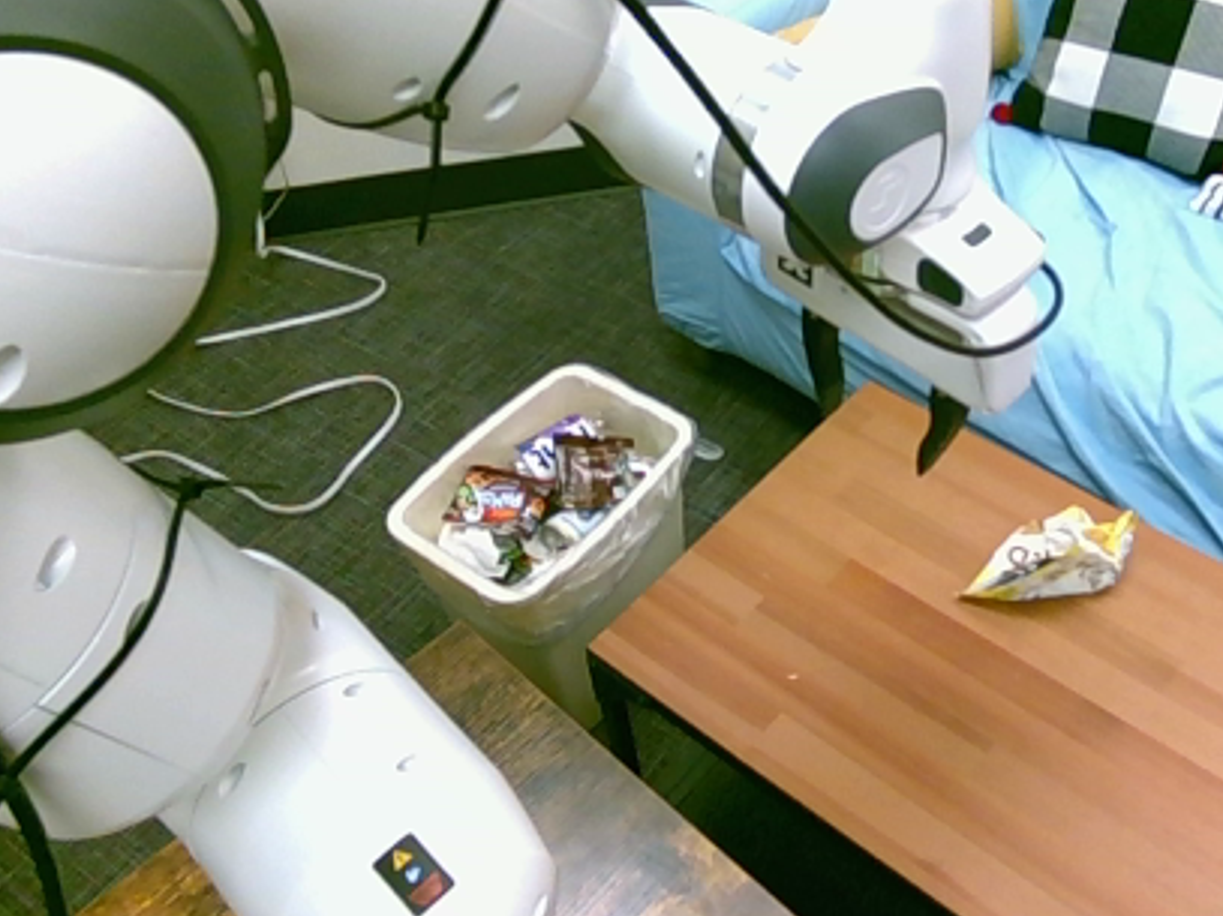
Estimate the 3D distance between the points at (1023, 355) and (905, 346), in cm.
7.6
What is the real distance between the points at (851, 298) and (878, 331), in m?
0.027
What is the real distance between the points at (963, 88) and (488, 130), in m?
0.306
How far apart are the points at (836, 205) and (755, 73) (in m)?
0.077
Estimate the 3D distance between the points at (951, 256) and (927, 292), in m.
0.033
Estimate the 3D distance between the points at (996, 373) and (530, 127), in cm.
37.2
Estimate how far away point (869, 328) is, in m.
0.751
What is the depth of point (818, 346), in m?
0.815
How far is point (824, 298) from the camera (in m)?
0.768
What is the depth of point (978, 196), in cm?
68.1
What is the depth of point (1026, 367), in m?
0.707
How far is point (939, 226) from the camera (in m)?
0.661
